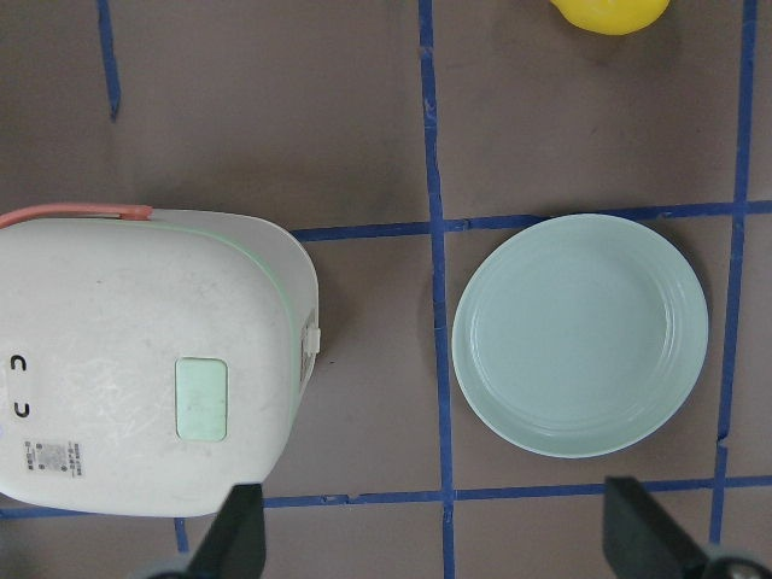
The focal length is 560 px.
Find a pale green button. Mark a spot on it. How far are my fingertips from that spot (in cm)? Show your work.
Where the fingertips would meet: at (430, 495), depth: about 16.0 cm
Pale green button: at (202, 376), depth: about 28.3 cm
Forward = object depth - fingertip depth = 28.3 - 16.0 = 12.3 cm
Right of the fingertips: about -10.8 cm
Down from the fingertips: about -1.4 cm
Total distance = sqrt(forward^2 + right^2 + down^2) = sqrt(12.3^2 + (-10.8)^2 + (-1.4)^2) = 16.4 cm
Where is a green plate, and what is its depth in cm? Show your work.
Location: (580, 326)
Edges: (452, 335), (707, 335)
Size in the image = 707 - 452 = 255 px
True size: about 20.5 cm
Distance from the camera = focal length * true size / size in the image = 560 * 20.5 / 255 = 45.0 cm
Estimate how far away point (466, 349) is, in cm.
45.1
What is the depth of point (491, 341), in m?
0.455
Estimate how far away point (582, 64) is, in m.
0.420
